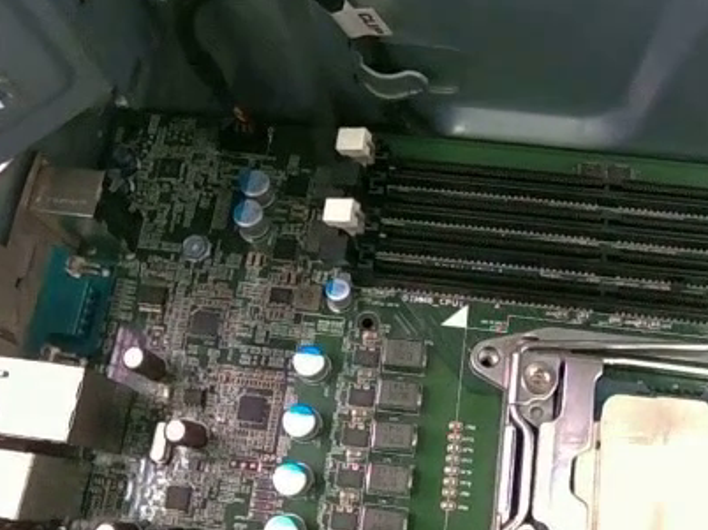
range to the spot at (247,240) (millimeters): 196
range to the spot at (339,85) (millimeters): 189
range to the spot at (314,411) (millimeters): 171
range to the spot at (37,245) (millimeters): 180
